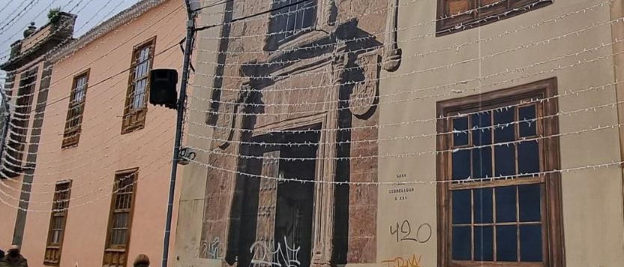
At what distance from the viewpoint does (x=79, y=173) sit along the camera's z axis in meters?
14.7

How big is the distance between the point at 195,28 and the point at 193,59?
233 cm

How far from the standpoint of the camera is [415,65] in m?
6.42

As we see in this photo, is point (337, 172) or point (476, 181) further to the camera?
point (337, 172)

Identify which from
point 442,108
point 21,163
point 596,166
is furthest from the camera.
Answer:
point 21,163

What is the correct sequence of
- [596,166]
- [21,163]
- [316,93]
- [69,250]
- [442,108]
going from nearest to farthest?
[596,166]
[442,108]
[316,93]
[69,250]
[21,163]

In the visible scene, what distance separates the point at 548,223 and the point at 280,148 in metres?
3.59

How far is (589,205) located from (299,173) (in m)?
3.45

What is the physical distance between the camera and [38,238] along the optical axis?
1555 centimetres

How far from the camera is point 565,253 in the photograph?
5.00m

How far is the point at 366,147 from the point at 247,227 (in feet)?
7.20

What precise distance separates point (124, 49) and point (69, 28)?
5.27 m

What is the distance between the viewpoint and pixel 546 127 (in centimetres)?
539

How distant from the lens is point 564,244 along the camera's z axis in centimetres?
502

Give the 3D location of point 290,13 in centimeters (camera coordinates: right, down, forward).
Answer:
(-32, -175, 829)

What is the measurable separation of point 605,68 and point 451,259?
7.20 ft

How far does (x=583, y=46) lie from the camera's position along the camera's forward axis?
5.31m

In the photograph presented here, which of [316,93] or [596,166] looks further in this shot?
[316,93]

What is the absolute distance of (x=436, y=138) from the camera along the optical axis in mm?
6037

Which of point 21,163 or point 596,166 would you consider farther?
point 21,163

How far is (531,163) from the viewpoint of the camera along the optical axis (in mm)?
5395

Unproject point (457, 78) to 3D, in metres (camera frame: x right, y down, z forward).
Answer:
(1.50, -0.57, 6.02)

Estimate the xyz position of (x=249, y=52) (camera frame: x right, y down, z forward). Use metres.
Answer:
(-0.97, -1.25, 8.71)
